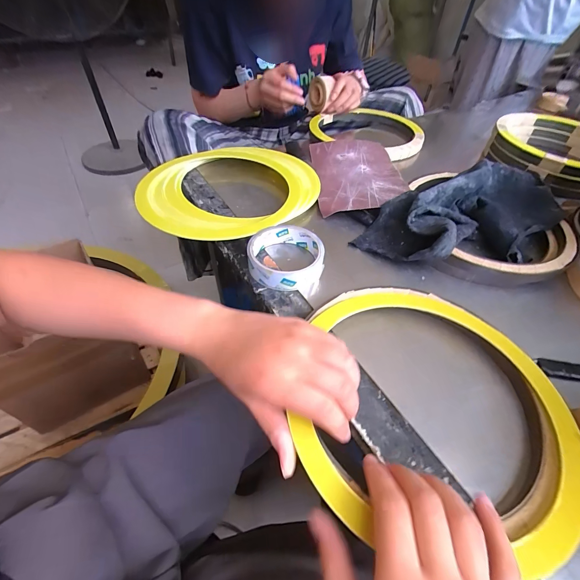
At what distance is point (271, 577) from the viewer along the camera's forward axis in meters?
0.37

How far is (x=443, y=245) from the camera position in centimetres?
35.4

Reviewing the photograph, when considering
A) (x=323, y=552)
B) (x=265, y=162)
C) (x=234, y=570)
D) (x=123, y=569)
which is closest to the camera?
(x=323, y=552)

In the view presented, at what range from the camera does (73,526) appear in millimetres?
295

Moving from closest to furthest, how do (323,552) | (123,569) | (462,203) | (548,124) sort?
1. (323,552)
2. (123,569)
3. (462,203)
4. (548,124)

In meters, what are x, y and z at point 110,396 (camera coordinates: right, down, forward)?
(-0.507, 0.302, 0.891)

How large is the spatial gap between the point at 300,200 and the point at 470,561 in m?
0.39

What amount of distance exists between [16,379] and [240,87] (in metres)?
0.81

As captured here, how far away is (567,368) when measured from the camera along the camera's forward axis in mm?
306

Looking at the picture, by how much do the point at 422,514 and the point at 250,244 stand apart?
0.29 metres

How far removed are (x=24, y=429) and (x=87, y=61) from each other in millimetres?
1967

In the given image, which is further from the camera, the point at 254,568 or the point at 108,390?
the point at 108,390

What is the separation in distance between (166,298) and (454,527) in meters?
0.27

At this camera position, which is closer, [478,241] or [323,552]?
[323,552]

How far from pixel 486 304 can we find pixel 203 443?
1.381ft

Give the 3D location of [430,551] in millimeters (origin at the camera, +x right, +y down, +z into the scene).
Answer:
(73, 135, 163)

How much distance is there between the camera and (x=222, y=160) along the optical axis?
529 mm

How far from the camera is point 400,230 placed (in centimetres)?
41.7

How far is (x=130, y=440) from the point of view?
41.3cm

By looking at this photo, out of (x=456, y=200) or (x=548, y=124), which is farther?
(x=548, y=124)

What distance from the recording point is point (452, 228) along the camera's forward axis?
0.35 meters

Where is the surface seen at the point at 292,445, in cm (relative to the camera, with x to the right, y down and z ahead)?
(0.1, 11.0, 22.4)

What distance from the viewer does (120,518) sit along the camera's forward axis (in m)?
0.35
